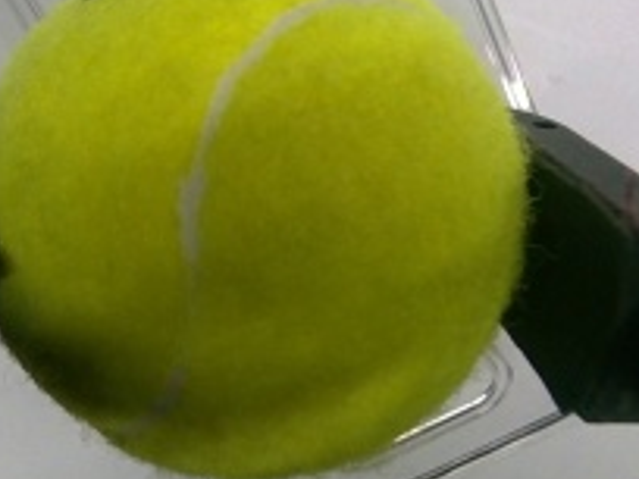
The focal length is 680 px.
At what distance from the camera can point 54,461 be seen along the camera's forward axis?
0.24 m

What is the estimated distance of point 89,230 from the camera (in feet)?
0.23

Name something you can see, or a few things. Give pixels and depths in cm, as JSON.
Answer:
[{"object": "yellow tennis ball", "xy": [252, 198], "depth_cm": 7.0}]

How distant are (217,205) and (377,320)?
22mm

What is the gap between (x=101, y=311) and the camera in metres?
0.07

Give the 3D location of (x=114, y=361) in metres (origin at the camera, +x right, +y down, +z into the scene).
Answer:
(-0.023, 0.014, 0.076)

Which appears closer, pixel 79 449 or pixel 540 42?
pixel 540 42

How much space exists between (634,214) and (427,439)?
0.639 ft

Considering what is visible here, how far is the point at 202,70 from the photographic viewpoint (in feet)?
0.22

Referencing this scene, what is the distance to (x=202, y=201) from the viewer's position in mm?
69

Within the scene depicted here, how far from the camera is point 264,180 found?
70mm

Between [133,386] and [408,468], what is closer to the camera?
[133,386]

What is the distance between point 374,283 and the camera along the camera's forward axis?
76 mm

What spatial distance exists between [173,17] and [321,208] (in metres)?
0.03

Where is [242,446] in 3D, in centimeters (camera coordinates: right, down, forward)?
(-0.9, 2.4, 8.0)

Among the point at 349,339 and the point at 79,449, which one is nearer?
the point at 349,339

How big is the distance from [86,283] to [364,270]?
0.101 ft

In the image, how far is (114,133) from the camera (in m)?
0.07
